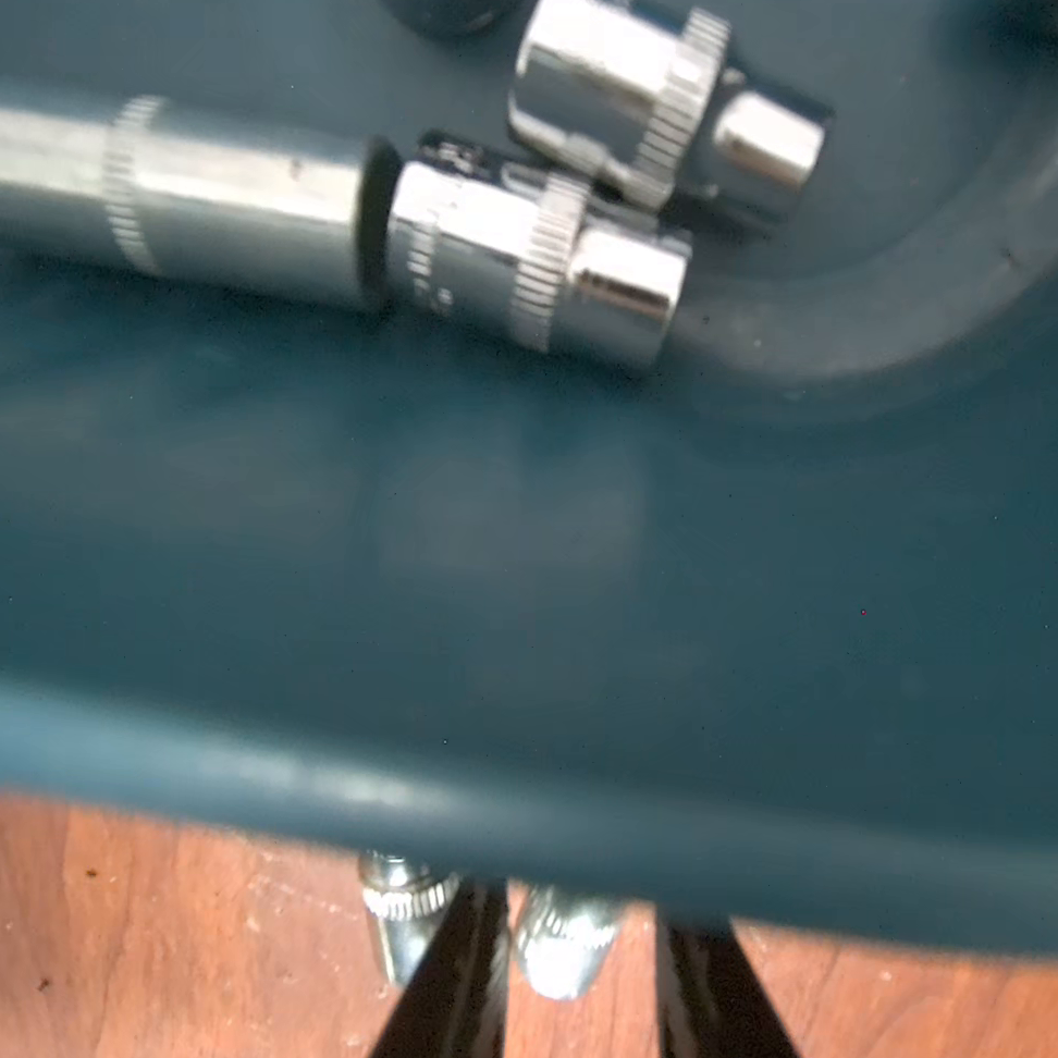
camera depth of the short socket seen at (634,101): 3 inches.
